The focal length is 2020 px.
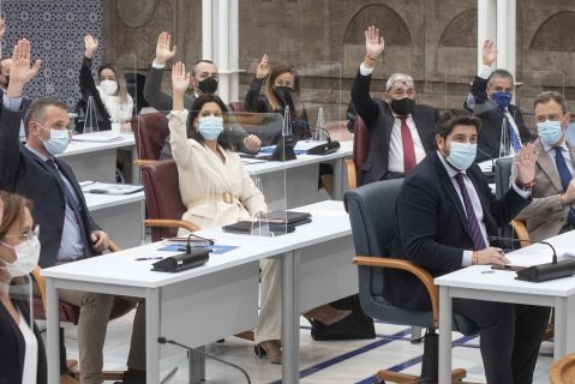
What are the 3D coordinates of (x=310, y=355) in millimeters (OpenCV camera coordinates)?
(125, 900, 11064)

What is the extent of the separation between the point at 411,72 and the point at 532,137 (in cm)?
667

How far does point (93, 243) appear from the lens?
10.00m

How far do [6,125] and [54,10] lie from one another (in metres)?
14.7

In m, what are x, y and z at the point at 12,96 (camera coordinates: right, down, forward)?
(-1.34, -0.47, 9.84)

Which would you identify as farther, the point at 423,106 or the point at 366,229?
the point at 423,106

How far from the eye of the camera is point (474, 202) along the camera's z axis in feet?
31.7

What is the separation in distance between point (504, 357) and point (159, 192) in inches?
103

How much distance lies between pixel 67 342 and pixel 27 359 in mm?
5820

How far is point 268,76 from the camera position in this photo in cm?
1656

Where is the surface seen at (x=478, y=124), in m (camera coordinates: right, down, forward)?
(0.92, -0.33, 9.72)

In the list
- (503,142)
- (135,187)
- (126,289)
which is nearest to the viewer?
(126,289)

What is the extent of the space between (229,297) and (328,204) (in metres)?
1.92

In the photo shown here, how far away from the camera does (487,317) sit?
29.4 ft

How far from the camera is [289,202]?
14.6 m

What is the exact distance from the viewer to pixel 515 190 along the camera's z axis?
389 inches

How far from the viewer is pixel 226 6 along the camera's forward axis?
19495 mm

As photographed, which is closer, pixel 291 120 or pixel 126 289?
pixel 126 289

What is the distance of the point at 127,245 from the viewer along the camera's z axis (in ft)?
40.2

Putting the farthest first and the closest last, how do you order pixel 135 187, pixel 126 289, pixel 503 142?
pixel 503 142, pixel 135 187, pixel 126 289

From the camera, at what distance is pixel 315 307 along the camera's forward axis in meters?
10.8

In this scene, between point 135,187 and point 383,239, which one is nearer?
point 383,239

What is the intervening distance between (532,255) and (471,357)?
174 centimetres
